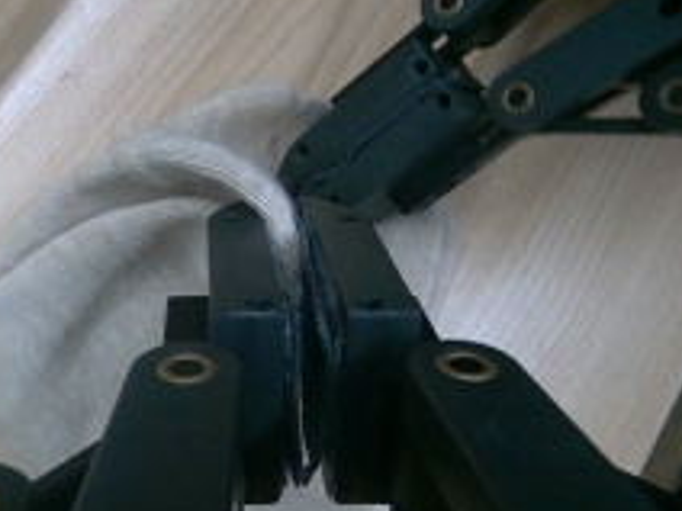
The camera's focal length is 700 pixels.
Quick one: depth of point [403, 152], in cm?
12.6 centimeters or so.
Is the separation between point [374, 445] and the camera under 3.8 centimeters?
no
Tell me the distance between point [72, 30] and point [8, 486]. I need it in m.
Roughly 0.120 meters in a straight line.
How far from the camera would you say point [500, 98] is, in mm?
Looks like 119 millimeters.
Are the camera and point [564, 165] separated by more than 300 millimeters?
no
